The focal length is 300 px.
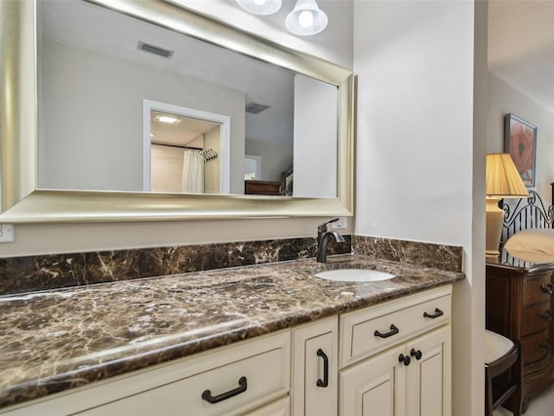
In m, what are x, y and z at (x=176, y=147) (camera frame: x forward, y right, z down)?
(1.28, -0.42, -0.25)

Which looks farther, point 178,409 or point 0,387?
point 178,409

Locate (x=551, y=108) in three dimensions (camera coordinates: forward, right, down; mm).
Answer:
(3587, 3450, -1243)

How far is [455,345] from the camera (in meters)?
1.28

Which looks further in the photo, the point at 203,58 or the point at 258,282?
the point at 203,58

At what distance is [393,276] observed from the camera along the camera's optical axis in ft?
4.11

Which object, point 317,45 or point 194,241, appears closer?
point 194,241

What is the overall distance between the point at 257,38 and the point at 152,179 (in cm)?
84

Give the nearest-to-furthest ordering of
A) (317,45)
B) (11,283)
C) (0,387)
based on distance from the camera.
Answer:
(0,387), (11,283), (317,45)

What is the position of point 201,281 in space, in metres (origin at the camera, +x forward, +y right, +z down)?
(1.12, -0.28, 0.27)

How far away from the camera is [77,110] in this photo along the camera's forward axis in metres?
1.09

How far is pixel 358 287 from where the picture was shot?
41.7 inches

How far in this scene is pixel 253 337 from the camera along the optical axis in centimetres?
72

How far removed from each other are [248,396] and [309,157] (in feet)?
4.06

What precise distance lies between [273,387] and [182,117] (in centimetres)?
108

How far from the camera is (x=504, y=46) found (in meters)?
2.33

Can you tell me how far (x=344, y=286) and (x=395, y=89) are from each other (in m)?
1.10

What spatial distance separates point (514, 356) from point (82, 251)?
201cm

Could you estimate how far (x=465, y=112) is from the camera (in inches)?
49.2

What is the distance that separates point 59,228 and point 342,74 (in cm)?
156

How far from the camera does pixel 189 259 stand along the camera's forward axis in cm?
126

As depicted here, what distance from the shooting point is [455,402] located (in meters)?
1.29

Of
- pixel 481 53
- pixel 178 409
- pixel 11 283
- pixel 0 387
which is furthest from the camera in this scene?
pixel 481 53
